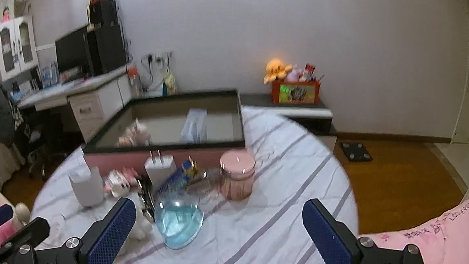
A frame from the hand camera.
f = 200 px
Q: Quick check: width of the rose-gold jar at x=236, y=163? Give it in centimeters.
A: 4.0
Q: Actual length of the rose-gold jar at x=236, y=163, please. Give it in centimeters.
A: 6.6
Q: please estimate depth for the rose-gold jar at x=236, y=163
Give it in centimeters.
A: 24.6
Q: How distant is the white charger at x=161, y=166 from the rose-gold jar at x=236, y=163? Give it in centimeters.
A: 10.1
